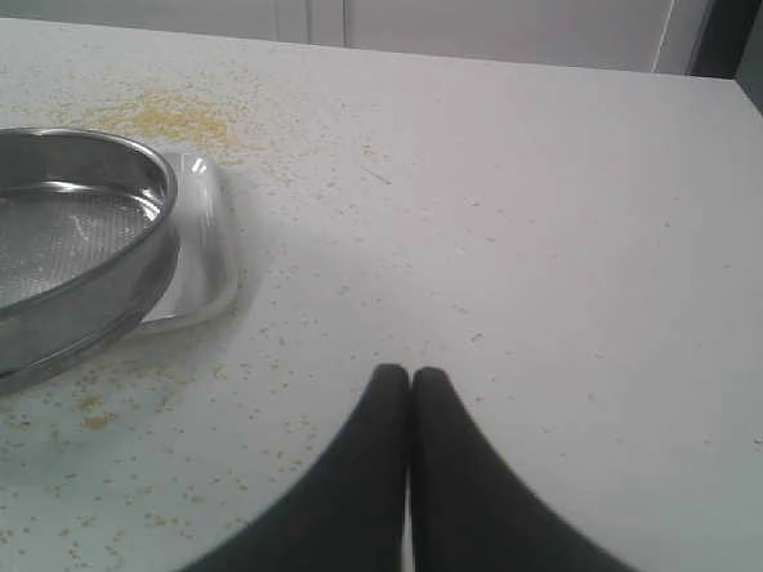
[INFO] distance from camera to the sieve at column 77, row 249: 39.0 cm
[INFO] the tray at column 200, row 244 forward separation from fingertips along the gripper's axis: 28.5 cm
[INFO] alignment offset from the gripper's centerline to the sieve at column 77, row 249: Left: 19.9 cm, then down: 6.9 cm
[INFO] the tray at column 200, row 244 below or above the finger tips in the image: Above
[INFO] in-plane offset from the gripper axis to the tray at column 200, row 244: Left: 13.2 cm, then down: 7.4 cm
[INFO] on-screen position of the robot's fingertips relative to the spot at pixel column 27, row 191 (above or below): Below
